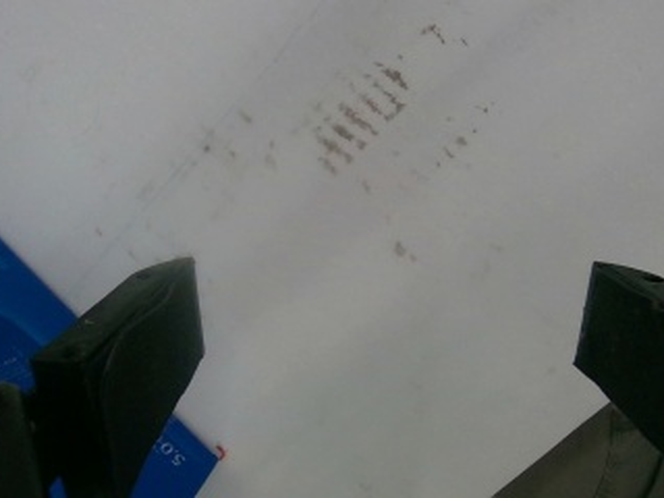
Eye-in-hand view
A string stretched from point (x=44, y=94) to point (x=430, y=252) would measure 26.9 cm.
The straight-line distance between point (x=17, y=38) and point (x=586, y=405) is 43.4 cm.
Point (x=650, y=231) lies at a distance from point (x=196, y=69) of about 29.4 cm.
